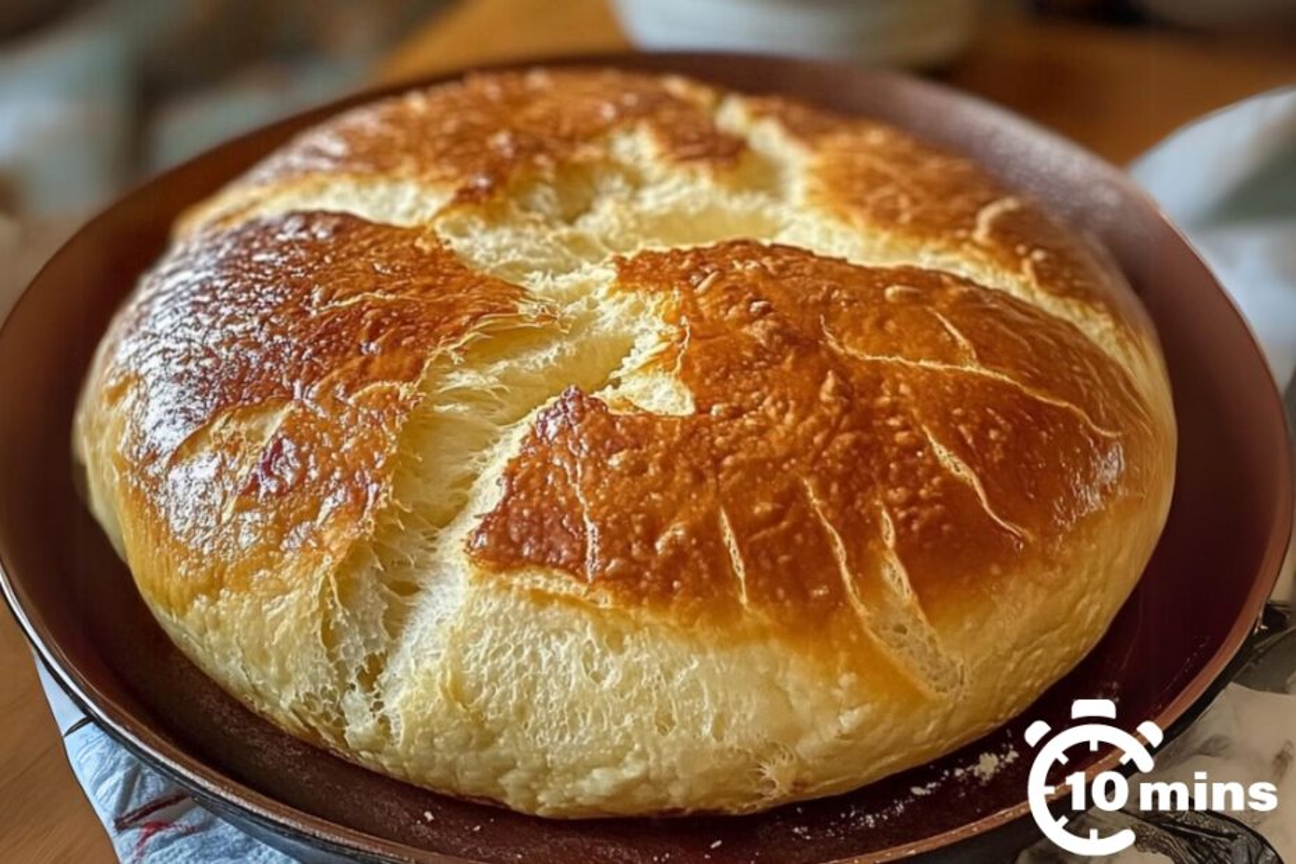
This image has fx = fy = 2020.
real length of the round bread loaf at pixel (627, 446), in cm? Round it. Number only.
24

